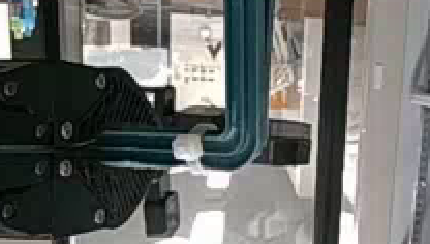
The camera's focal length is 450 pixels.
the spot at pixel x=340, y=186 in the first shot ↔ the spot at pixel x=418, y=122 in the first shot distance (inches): 6
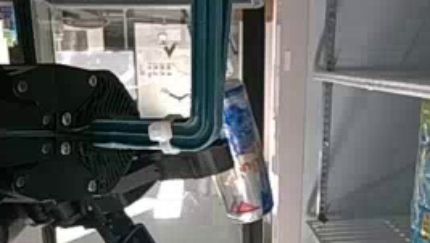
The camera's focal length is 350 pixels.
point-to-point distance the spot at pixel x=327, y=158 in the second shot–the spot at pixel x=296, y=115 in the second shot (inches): 4
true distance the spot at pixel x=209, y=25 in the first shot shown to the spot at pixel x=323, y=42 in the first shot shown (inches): 8
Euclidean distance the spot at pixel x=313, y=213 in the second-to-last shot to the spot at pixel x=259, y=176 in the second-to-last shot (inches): 4
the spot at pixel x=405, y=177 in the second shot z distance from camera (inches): 26
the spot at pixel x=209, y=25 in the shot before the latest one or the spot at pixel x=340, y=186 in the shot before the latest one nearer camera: spot at pixel x=340, y=186 in the shot before the latest one
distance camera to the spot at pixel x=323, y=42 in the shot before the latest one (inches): 24
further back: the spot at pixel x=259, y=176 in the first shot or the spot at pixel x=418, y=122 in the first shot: spot at pixel x=259, y=176 in the first shot
